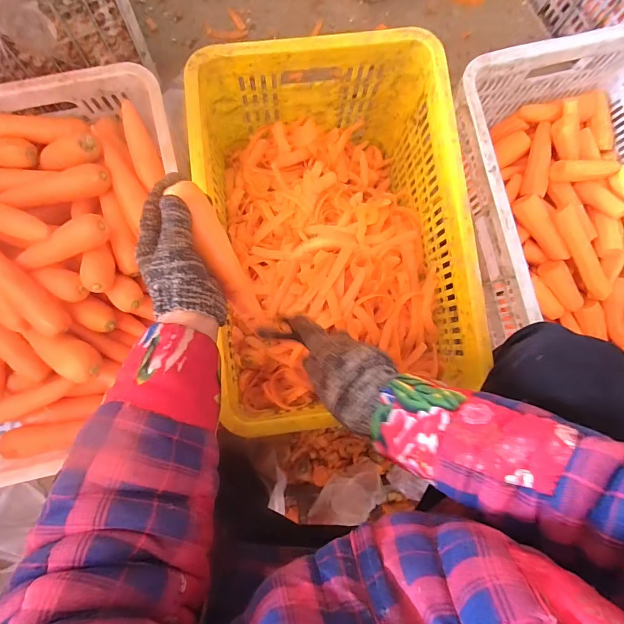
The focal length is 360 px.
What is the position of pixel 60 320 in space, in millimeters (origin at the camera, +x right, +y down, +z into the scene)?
(-331, 11, 468)

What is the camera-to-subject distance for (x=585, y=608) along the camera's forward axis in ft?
0.513

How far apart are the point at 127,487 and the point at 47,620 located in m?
0.071

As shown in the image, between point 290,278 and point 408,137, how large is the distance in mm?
338

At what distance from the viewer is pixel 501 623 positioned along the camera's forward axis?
0.162m

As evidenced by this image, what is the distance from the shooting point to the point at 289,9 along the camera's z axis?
2.753 ft

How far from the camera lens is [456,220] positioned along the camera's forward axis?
502 mm

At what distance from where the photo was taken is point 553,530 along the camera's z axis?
25.0 centimetres

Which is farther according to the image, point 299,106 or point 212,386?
point 299,106

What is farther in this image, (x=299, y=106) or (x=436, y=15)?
(x=436, y=15)

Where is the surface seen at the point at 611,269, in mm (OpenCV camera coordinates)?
(526, -75, 655)

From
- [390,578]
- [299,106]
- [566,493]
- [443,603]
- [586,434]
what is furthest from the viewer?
[299,106]

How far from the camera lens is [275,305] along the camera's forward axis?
1.788ft

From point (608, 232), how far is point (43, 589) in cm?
84.4

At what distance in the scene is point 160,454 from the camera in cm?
25.2

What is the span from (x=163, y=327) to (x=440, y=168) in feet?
1.450

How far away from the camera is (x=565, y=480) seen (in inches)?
9.71

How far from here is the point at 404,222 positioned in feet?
2.006

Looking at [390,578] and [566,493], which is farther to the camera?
[566,493]

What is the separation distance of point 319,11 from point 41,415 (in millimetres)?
983

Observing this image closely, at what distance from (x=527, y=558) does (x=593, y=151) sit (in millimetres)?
751

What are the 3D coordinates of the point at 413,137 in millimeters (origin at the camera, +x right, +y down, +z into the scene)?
(169, -292, 618)

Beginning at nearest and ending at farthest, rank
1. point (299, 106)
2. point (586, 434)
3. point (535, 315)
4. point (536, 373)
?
point (586, 434) → point (536, 373) → point (535, 315) → point (299, 106)
